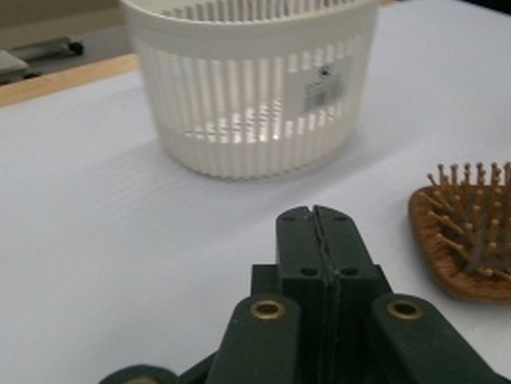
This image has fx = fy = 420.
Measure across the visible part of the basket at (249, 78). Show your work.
Actual size ≈ 13.5 cm
Opposite edges: (145, 82), (363, 82)
Apparent size = 363 − 145 = 218 px
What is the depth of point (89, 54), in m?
1.961
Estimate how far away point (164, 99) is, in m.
0.248
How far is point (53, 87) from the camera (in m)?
0.413
